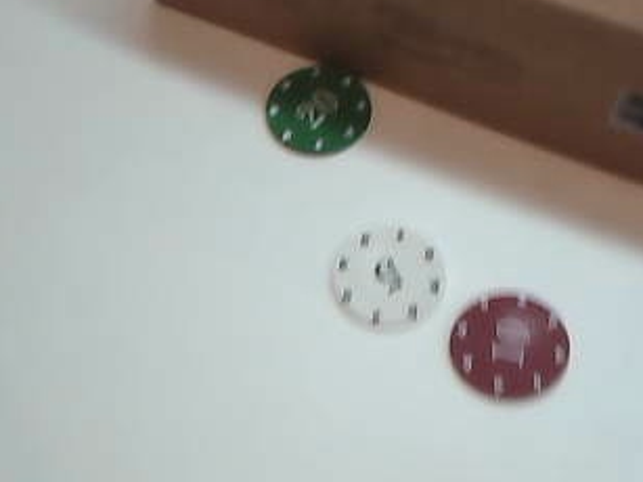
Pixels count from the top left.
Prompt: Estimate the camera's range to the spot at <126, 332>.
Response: The depth is 0.320 m.

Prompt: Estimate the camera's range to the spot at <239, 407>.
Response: The depth is 0.305 m.

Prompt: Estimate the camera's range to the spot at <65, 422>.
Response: The depth is 0.306 m.

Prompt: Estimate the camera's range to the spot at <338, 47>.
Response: The depth is 0.351 m.

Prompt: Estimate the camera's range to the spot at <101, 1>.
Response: The depth is 0.385 m.

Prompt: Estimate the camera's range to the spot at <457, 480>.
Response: The depth is 0.290 m.

